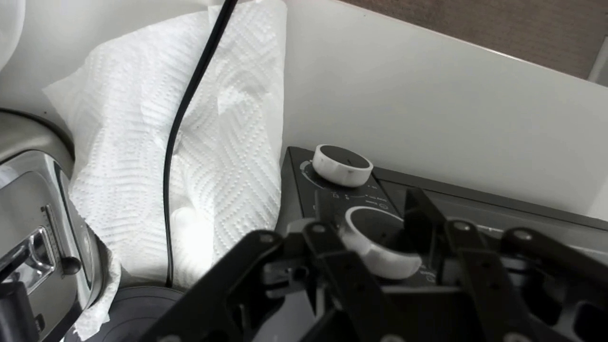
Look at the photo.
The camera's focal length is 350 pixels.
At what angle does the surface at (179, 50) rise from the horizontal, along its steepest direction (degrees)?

24°.

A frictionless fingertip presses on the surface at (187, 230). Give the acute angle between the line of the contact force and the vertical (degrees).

11°.

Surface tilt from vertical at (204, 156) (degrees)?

42°.

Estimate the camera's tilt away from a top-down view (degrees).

22°.

